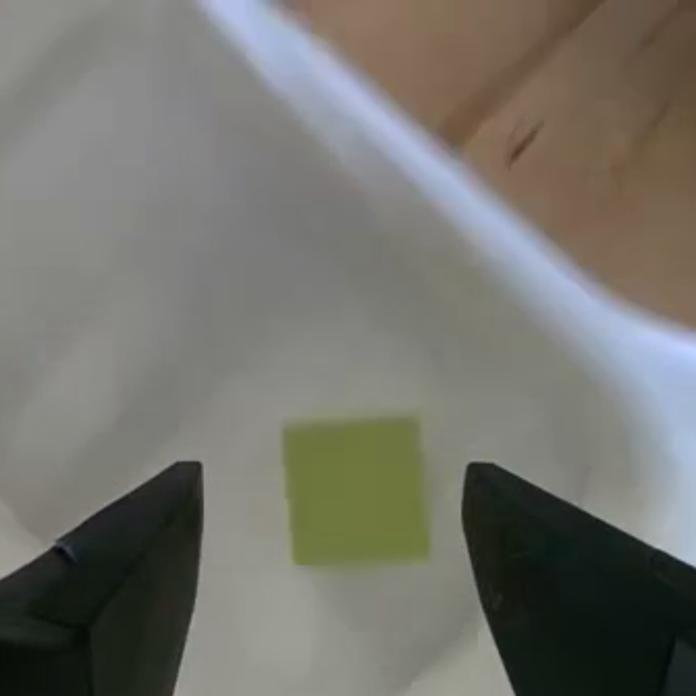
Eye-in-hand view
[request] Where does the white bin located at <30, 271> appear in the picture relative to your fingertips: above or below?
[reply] above
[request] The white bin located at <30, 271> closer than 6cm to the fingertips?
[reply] no
